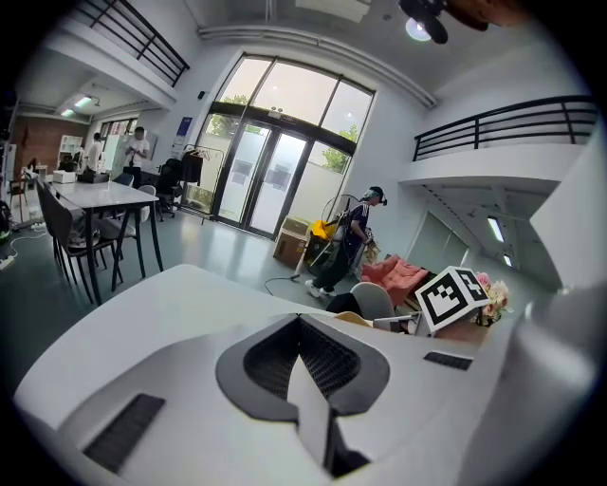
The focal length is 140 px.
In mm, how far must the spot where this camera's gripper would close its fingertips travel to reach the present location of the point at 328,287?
1900

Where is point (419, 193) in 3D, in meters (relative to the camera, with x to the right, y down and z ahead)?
(2.980, -1.226, 2.860)

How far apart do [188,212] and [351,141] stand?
4132 mm

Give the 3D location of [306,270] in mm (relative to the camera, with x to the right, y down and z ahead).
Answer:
(117, 507, 2557)

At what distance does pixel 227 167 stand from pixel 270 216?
150.8 cm

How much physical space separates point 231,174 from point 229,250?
6.030ft

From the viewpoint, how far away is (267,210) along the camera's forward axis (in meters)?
3.157

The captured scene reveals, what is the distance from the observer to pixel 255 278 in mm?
1761

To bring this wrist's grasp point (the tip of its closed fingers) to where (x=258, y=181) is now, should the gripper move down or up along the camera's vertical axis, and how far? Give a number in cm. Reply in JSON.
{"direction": "up", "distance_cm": 138.3}

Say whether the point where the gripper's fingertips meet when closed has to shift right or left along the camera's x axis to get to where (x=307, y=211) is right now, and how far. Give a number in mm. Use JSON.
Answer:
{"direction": "right", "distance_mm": 161}

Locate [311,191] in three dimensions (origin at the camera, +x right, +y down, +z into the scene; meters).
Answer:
(0.251, -1.142, 3.092)

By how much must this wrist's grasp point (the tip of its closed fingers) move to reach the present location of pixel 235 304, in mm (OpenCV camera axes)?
(-164, 96, 202)

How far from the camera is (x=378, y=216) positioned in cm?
297.8

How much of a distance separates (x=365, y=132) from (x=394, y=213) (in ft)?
6.323

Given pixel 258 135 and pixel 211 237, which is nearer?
pixel 211 237

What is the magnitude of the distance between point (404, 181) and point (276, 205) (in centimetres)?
294.8

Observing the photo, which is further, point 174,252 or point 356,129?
point 356,129

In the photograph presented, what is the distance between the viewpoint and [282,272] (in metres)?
2.149

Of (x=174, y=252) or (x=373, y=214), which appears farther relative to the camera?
(x=373, y=214)

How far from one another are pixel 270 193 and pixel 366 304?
2.961 meters

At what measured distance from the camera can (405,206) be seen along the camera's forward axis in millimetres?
2943

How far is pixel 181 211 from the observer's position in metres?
2.817

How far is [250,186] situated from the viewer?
294.8 cm

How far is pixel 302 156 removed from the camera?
2.845 meters

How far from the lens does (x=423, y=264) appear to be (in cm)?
343.7
